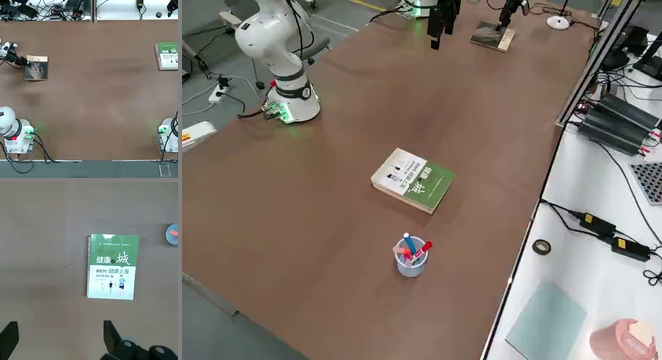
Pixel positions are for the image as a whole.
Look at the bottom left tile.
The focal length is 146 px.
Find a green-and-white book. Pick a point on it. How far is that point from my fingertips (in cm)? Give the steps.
Where the fingertips would meet: pixel (62, 321), depth ~ 15.6 cm
Green-and-white book: pixel (111, 266), depth ~ 54.0 cm
Forward = object depth - fingertip depth = 54.0 - 15.6 = 38.4 cm
Right of the fingertips ~ 16.3 cm
Down from the fingertips ~ -6.9 cm
Straight-line distance = sqrt(forward**2 + right**2 + down**2) = sqrt(38.4**2 + 16.3**2 + (-6.9)**2) = 42.3 cm
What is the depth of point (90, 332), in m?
0.61
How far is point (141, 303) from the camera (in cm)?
59.9
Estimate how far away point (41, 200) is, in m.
0.55
